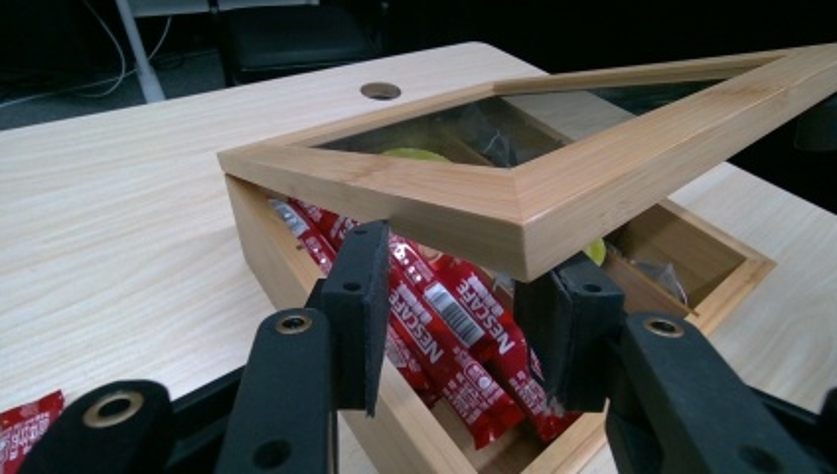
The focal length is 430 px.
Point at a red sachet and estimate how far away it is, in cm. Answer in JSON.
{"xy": [486, 409], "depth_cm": 17.9}
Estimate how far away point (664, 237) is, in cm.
27.5
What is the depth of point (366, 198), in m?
0.123
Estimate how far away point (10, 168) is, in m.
0.351
